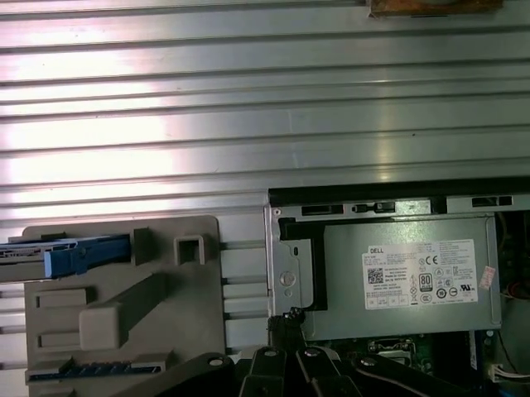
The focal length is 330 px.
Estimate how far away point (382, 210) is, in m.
0.208
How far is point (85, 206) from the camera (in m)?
0.371
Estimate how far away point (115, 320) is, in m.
0.226
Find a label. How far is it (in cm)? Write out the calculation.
Position in the image: (416, 273)
Edge pixels: (364, 278), (475, 270)
Apparent size = sqrt((475 - 364)^2 + (278 - 270)^2) = 111 px
Real size: about 7.6 cm
Distance = focal length * real size / apparent size = 330 * 7.6 / 111 = 22.6 cm
